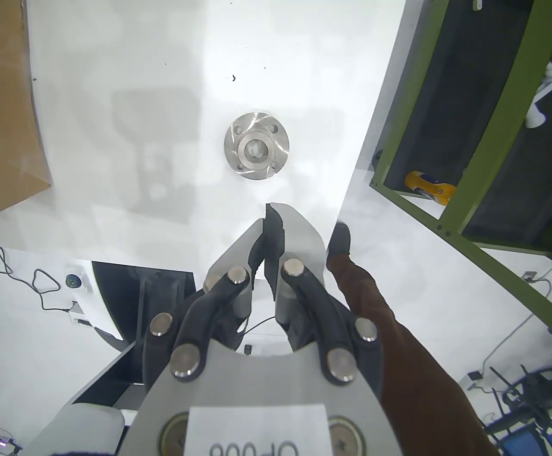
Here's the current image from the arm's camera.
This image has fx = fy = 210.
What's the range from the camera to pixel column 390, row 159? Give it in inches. 25.6 inches
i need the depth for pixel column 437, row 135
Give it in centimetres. 61.5 centimetres
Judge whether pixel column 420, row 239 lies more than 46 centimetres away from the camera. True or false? true
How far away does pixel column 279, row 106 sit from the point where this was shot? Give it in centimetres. 16.9 centimetres
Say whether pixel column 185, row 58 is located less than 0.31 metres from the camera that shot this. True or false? true
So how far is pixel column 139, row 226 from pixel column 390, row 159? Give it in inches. 28.0 inches
